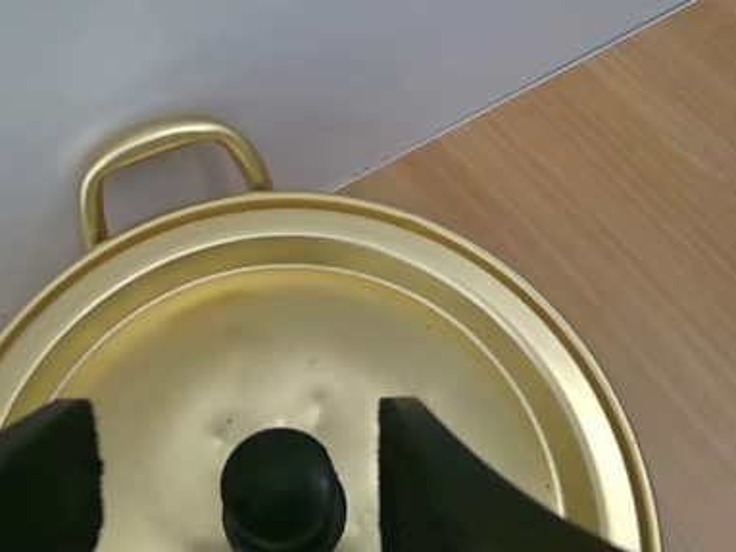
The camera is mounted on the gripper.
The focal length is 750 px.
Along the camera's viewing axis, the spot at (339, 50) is 8.9 in out.
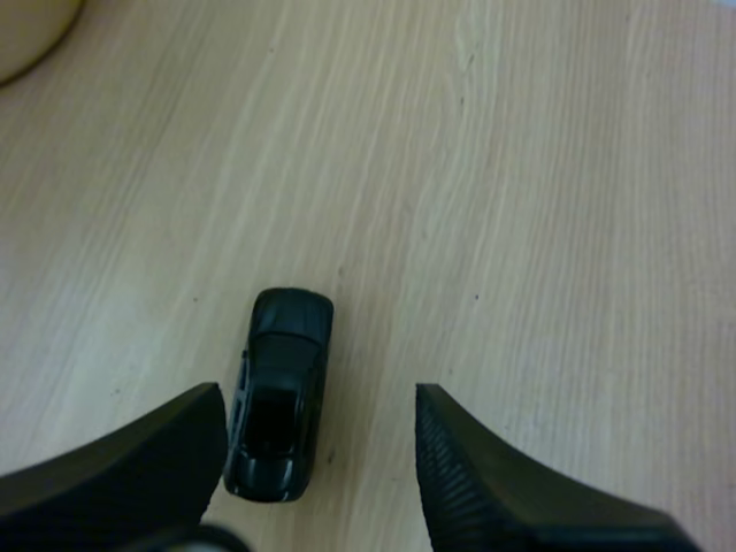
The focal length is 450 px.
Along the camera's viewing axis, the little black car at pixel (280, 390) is 5.2 in out.
